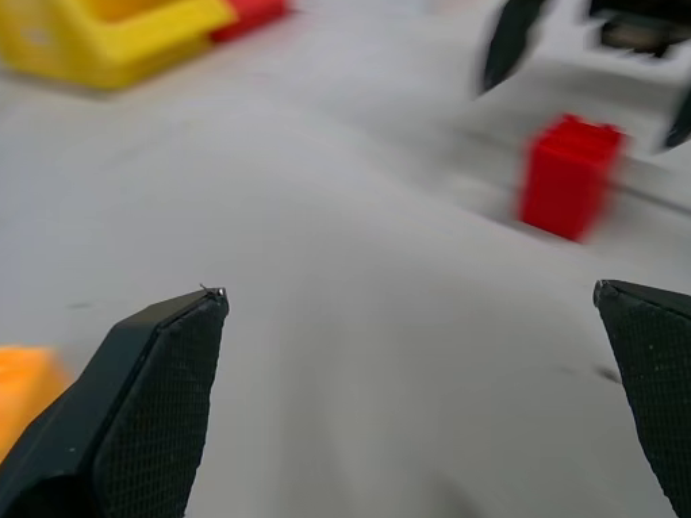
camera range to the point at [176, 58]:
0.431 m
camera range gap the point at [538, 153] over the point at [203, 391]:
0.121 m
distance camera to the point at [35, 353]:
0.147 m
